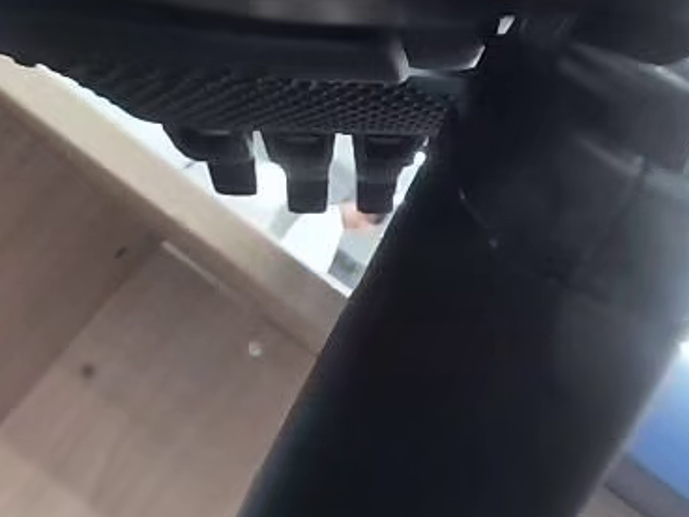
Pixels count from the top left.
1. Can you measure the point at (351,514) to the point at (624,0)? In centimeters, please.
5.5 centimeters
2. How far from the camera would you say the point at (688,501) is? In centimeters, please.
14.0 centimeters
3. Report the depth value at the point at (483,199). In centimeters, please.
5.3 centimeters
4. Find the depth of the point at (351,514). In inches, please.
2.3 inches
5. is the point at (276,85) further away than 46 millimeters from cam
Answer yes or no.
yes
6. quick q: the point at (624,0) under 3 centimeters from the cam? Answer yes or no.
no
